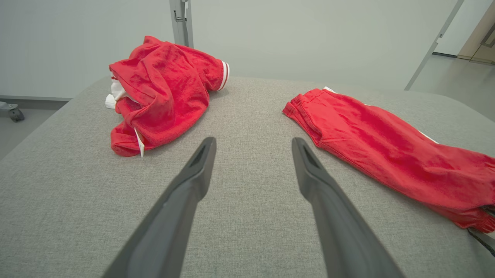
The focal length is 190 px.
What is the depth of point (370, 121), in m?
0.294
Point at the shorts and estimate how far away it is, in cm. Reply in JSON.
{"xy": [387, 154], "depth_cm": 25.3}
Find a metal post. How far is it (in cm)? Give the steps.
Pixel: (181, 23)
Edges: (172, 24), (192, 23)
Size in pixels = √((192 - 172)² + (24 - 23)²) = 20 px
True size ≈ 6.7 cm
Depth = focal length · true size / size in pixels = 190 · 6.7 / 20 = 63.6 cm
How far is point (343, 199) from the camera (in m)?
0.069
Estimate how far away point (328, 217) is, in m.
0.066
